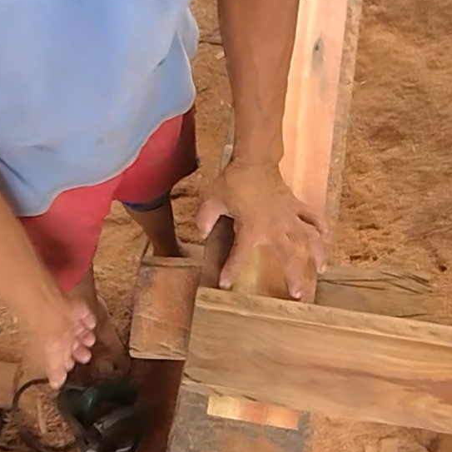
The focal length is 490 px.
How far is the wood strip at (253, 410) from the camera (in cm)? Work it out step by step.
Endpoints: (207, 403), (300, 419)
True size ~ 10.6 cm
Size in the image = sqrt((300 - 207)**2 + (419 - 403)**2) = 94 px
Distance from the camera = focal length * true size / size in the image = 490 * 10.6 / 94 = 55.3 cm
